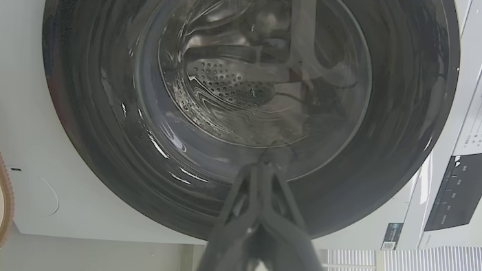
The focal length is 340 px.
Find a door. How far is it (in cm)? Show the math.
Position in the image: (101, 122)
Endpoints: (47, 77), (456, 77)
Apparent size = 456 - 47 = 409 px
Physical size ~ 49.1 cm
Depth = focal length * physical size / apparent size = 340 * 49.1 / 409 = 40.8 cm
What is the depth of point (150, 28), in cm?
42.9
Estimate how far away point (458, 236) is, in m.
0.603
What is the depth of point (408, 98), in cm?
41.5
